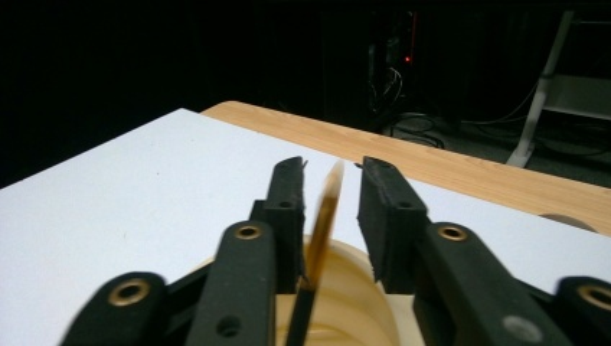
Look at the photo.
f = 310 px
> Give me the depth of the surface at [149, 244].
278mm
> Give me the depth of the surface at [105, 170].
398mm
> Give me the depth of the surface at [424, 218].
73mm
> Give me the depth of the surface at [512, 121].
1619mm
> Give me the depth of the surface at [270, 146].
398mm
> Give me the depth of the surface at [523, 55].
1468mm
